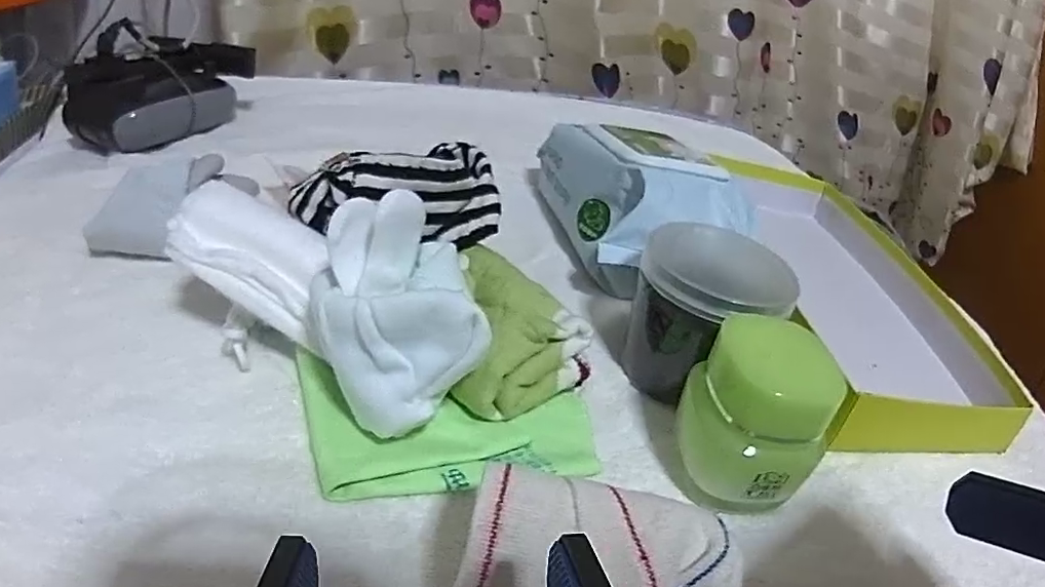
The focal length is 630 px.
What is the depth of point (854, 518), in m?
0.21
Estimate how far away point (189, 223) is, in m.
0.24
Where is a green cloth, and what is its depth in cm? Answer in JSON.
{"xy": [524, 363], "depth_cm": 23.1}
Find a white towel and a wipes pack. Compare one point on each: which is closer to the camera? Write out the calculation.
White towel: pixel (398, 326), depth: about 19.8 cm
Wipes pack: pixel (610, 183), depth: about 30.9 cm
Compare the depths: 19.8 < 30.9
Answer: white towel
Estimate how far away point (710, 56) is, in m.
0.75
